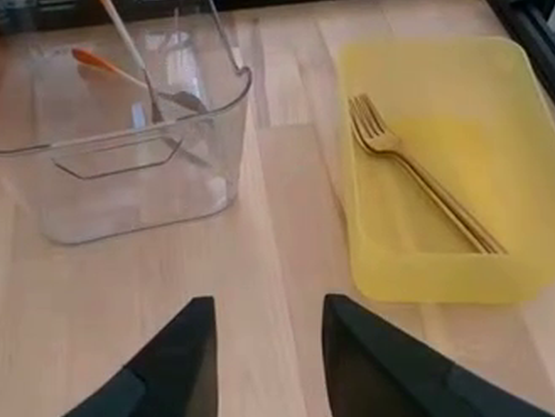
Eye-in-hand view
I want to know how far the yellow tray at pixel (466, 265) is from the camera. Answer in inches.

12.3 in

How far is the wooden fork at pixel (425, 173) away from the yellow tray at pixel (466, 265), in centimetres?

10.8 cm

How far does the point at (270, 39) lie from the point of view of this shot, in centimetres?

51.7 cm

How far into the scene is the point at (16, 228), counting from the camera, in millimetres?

375 mm

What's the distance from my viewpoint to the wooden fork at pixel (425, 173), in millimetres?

404 mm

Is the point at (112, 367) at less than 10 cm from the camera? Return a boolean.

false

